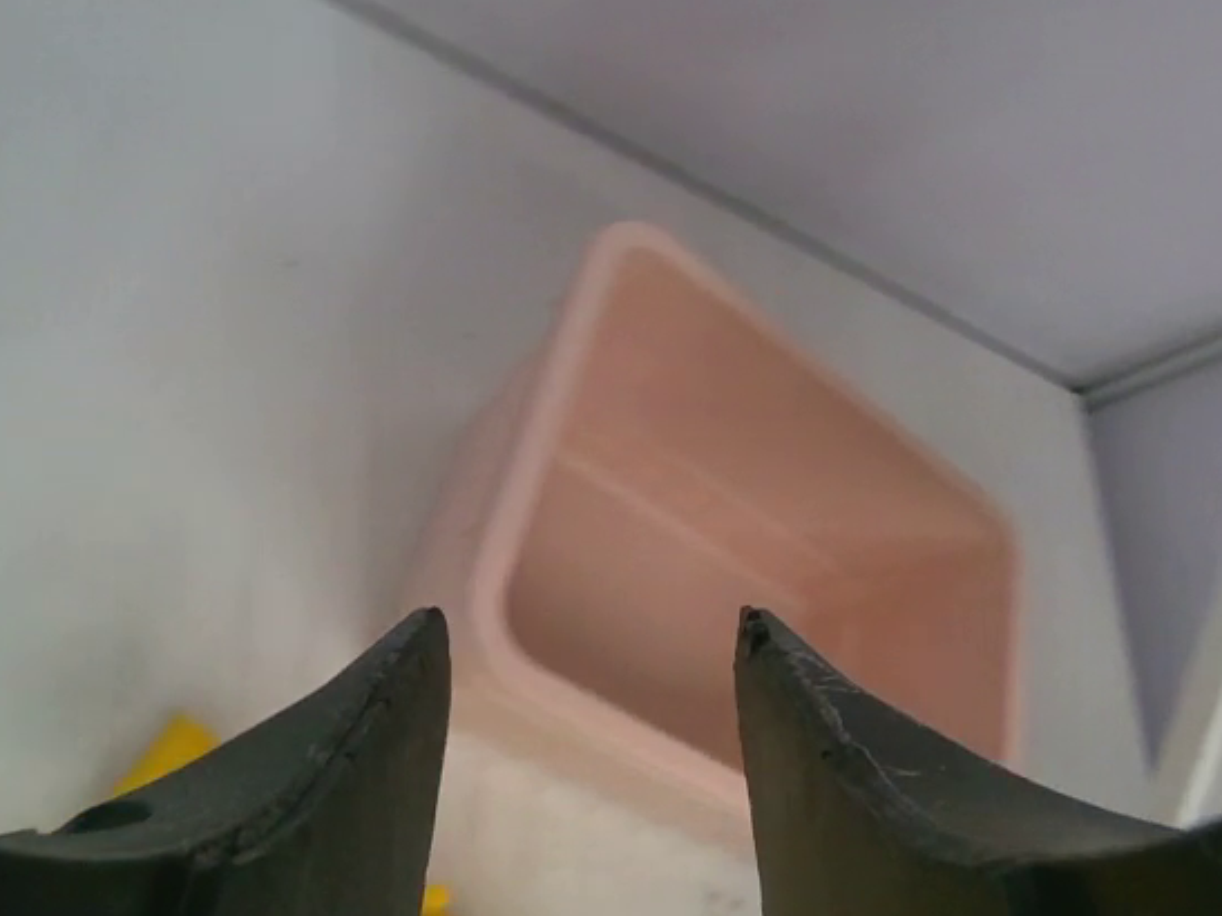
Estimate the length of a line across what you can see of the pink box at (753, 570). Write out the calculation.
Physical span ≈ 23.0 cm
Edges: (606, 792), (865, 403)
Span in pixels = √((865 − 606)² + (792 − 403)²) = 467 px
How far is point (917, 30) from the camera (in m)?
0.57
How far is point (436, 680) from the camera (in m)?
0.13
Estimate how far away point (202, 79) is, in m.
0.47
